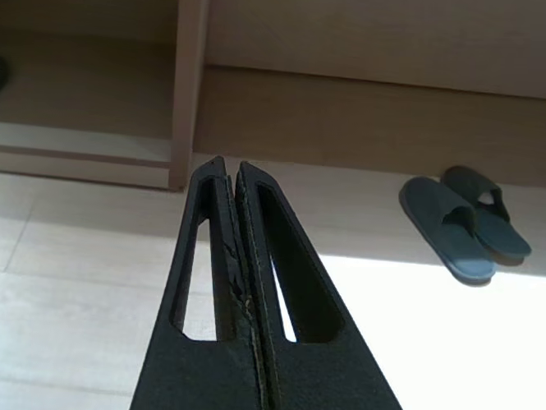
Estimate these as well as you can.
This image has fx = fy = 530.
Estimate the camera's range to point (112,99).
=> The camera is 115.4 cm from point (112,99).
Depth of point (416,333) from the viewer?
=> Roughly 93.4 cm.
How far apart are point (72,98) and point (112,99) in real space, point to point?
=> They're about 9.0 cm apart.
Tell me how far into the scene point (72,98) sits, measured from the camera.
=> About 113.1 cm from the camera.
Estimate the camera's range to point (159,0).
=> About 129.0 cm from the camera.
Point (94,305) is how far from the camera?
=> I'd estimate 85.2 cm.
